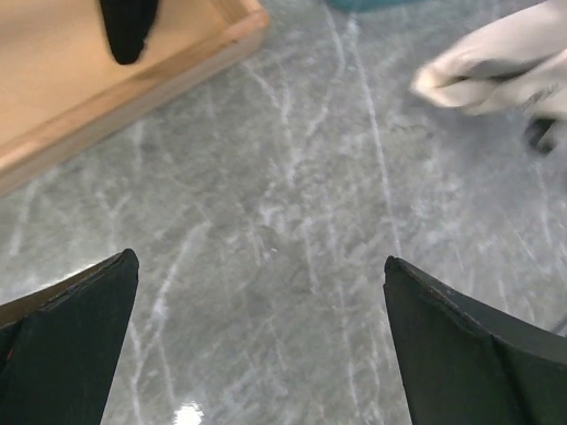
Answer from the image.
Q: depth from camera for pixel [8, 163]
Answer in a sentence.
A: The z-distance from the camera to pixel [8, 163] is 12.7 in.
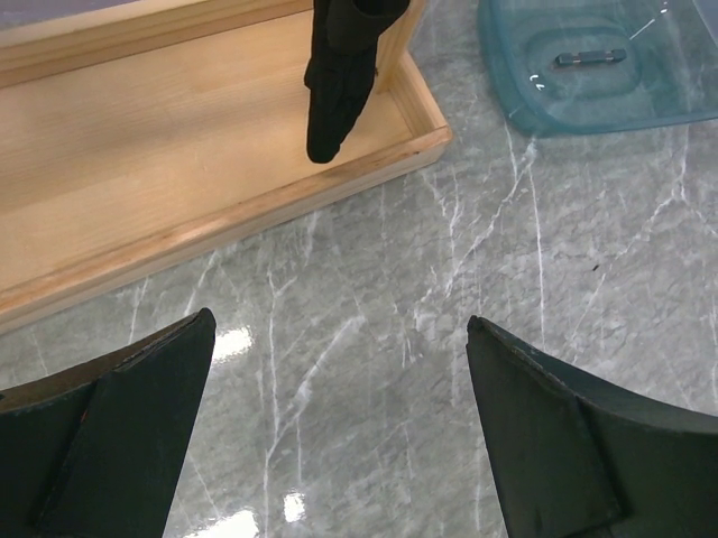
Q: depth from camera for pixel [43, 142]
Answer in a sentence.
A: The z-distance from the camera to pixel [43, 142] is 16.1 in.
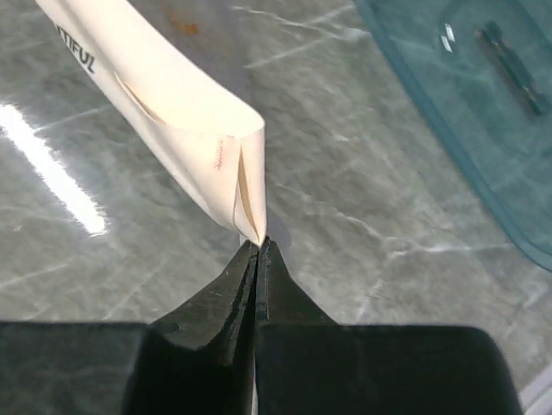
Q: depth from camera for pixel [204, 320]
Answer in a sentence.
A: The z-distance from the camera to pixel [204, 320] is 3.2 in.
